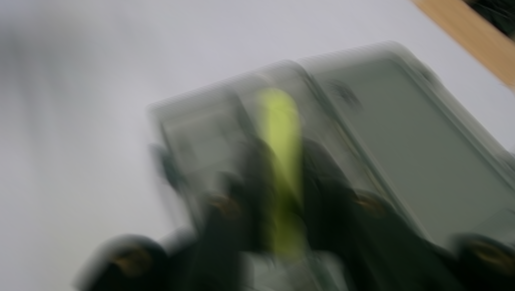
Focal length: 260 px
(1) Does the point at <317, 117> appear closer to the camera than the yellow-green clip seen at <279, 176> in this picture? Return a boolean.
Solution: False
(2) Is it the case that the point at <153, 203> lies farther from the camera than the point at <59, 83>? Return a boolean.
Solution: False
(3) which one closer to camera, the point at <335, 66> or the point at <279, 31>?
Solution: The point at <335, 66>.
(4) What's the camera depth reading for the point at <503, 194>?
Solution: 221 millimeters.
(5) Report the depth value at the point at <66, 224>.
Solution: 203 millimeters.
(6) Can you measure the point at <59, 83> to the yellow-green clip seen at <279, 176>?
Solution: 281 millimeters.
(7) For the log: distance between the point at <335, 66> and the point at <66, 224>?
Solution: 268 millimeters.
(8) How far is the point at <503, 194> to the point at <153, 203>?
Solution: 292 millimeters.
